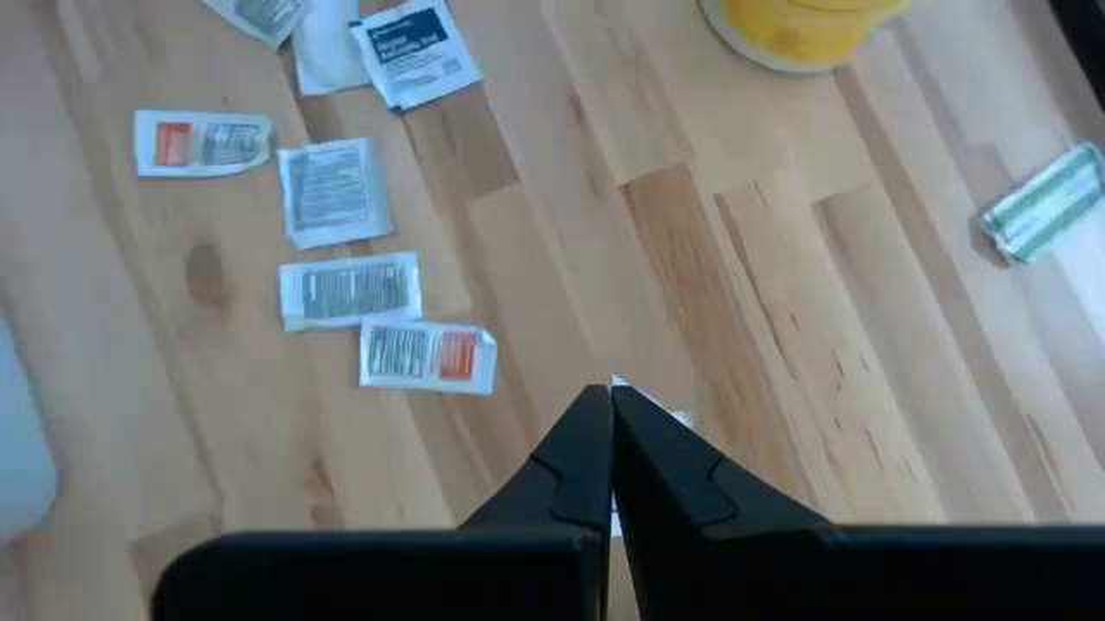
Suppose a robot must pull the small pale packet at pixel x=339, y=292, not push it, so it ends up further off-centre in the image. Which side of the small pale packet at pixel x=339, y=292 should the gripper hold, left or right?
Left.
In top-left-origin pixel coordinates, is the y of the small white printed packet at pixel x=190, y=144 minus the y of the small pale packet at pixel x=339, y=292 positive or negative?
Negative.
